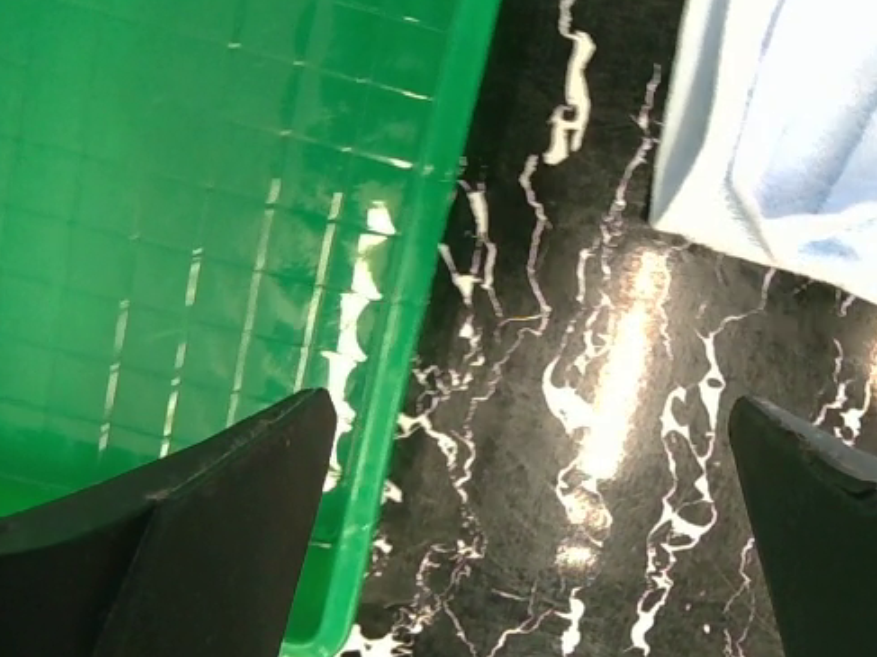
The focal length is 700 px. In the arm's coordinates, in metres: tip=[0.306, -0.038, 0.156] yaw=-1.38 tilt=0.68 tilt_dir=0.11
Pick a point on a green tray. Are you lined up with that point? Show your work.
Green tray: at (179, 153)
Spot straight below the gripper: (513, 302)
Error right in the image ≈ -0.134 m
Error up in the image ≈ 0.061 m
Image right, in the arm's axes = (cos(yaw), sin(yaw)) = (cos(-1.38), sin(-1.38)) = (0.190, -0.982)
Image up, in the arm's axes = (-sin(yaw), cos(yaw)) = (0.982, 0.190)
Move = error right × image right + error up × image up = -0.134 × (0.190, -0.982) + 0.061 × (0.982, 0.190) = (0.034, 0.143) m
New position = tip + move = (0.306, -0.038) + (0.034, 0.143) = (0.340, 0.105) m
Length of the move = √(0.034² + 0.143²) = 0.147 m
Lined up (within 0.02 m)? 0.147 ≥ 0.02, so no
